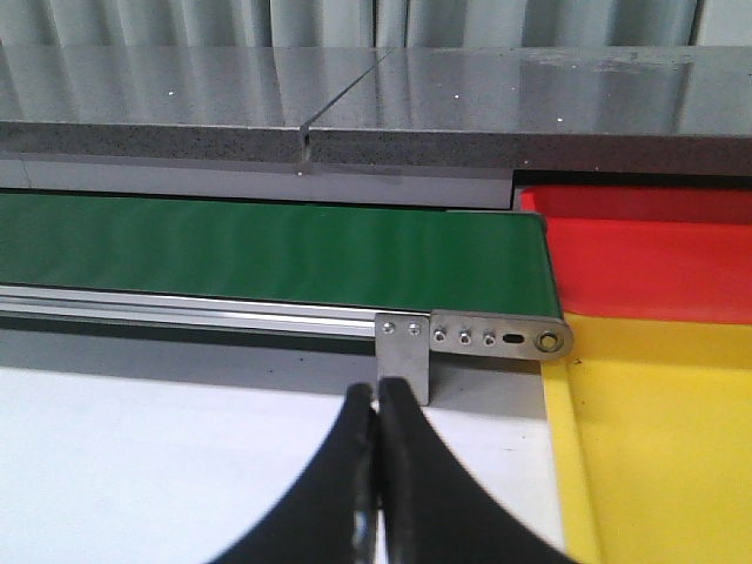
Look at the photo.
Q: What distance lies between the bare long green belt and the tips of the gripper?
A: 26.0 centimetres
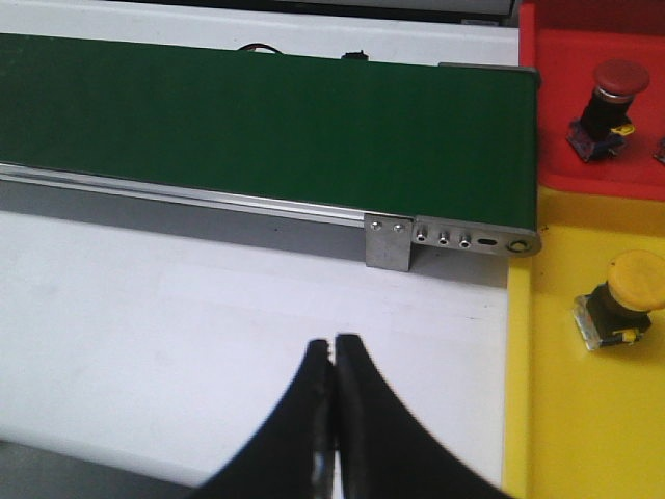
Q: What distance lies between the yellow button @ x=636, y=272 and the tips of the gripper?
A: 24.7 centimetres
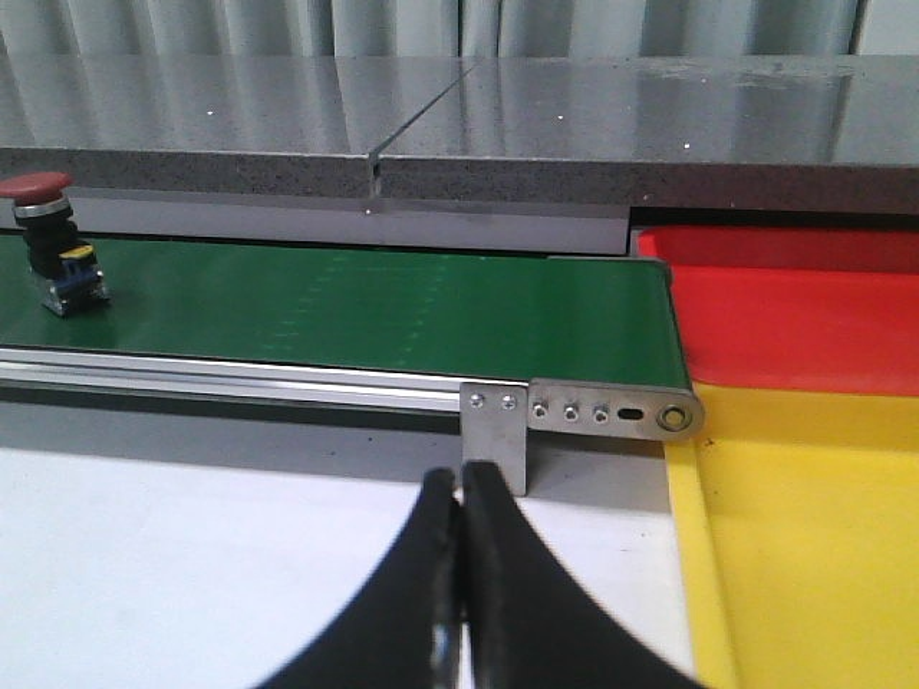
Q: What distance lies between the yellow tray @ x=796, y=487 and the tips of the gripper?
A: 30.6 centimetres
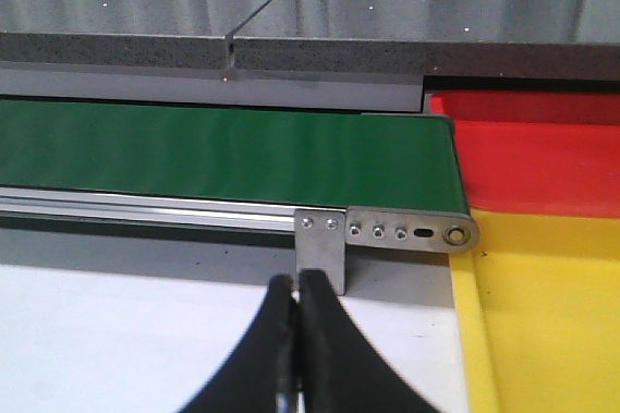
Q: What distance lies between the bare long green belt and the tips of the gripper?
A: 31.8 centimetres
